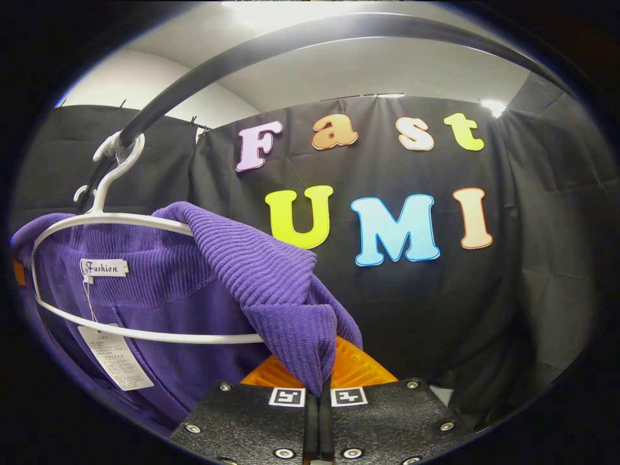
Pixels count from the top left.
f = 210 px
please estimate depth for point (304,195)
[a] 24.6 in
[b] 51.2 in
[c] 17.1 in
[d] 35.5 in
[d] 35.5 in
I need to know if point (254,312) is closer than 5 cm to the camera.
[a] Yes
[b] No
[b] No
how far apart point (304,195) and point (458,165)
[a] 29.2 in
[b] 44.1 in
[a] 29.2 in
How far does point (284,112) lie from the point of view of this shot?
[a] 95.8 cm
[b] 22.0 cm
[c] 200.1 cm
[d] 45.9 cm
[a] 95.8 cm
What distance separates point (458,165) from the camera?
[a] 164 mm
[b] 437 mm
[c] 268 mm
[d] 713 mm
[d] 713 mm
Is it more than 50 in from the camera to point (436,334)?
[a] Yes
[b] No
[b] No
